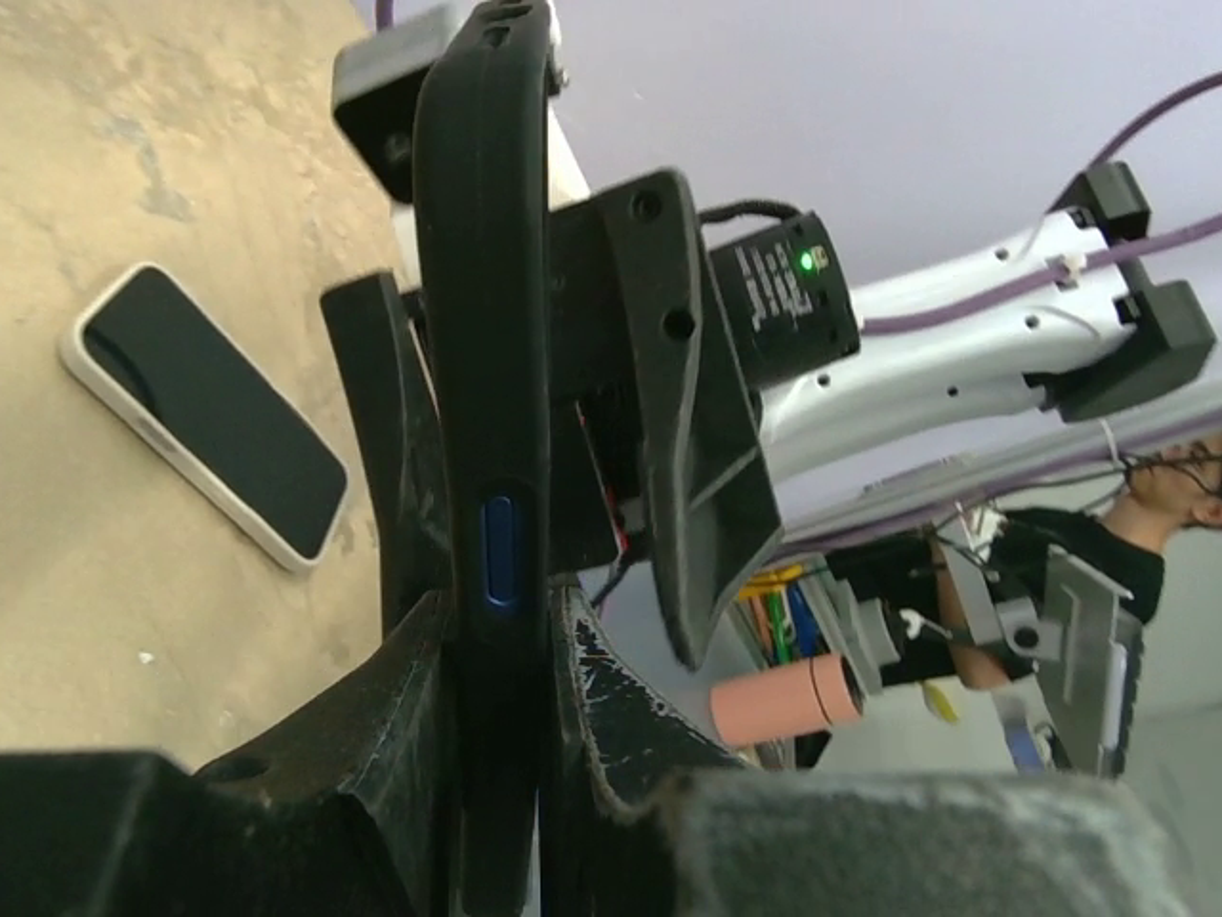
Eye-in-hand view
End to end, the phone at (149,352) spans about 5.8 inches.
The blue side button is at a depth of 3.7 inches.
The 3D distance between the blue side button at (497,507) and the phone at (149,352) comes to 12.2 inches.
